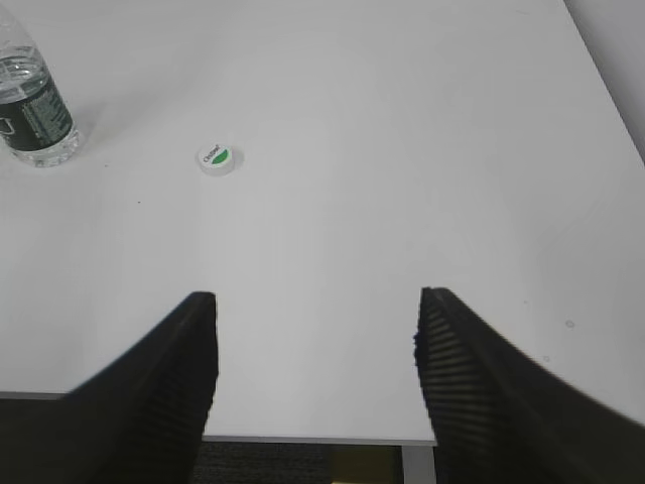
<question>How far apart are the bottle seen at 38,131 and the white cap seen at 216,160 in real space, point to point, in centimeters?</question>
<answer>approx 14.1 cm</answer>
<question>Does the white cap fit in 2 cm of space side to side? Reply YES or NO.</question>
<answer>NO</answer>
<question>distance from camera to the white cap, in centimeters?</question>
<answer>44.7 cm.</answer>
